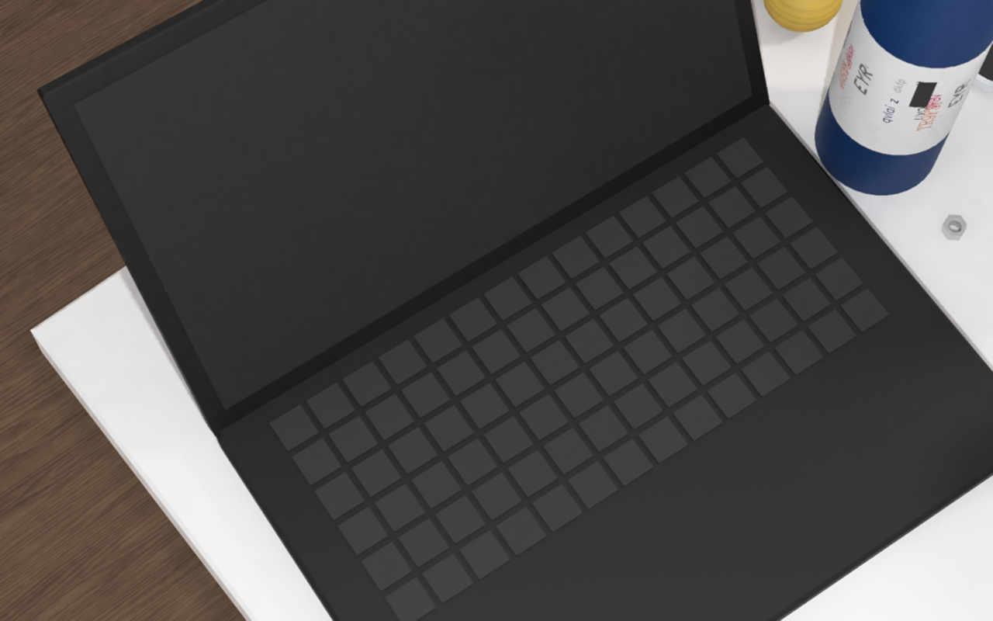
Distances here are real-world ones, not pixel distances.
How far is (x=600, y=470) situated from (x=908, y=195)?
0.689 ft

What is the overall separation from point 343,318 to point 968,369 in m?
0.28

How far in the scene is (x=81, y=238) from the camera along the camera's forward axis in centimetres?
163.8

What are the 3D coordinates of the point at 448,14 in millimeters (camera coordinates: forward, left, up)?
(779, 20, 123)

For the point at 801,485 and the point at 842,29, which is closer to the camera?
the point at 801,485

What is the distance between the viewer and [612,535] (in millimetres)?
811

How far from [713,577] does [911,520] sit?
92 millimetres

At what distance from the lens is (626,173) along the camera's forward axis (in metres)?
0.88

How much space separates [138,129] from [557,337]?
0.725 feet

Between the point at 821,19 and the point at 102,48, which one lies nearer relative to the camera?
the point at 821,19

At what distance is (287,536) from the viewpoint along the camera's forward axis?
0.81 metres

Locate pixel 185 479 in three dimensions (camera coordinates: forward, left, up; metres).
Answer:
(0.831, 0.138, -0.075)

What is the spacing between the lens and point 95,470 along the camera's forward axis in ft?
5.09

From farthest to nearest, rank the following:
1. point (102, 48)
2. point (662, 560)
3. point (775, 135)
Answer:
point (102, 48), point (775, 135), point (662, 560)

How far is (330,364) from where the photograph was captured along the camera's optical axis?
84.1cm

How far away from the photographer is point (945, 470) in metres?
0.82

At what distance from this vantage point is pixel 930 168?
35.06 inches

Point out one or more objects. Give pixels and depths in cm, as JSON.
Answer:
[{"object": "nut", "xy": [956, 223], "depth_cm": 88.6}]
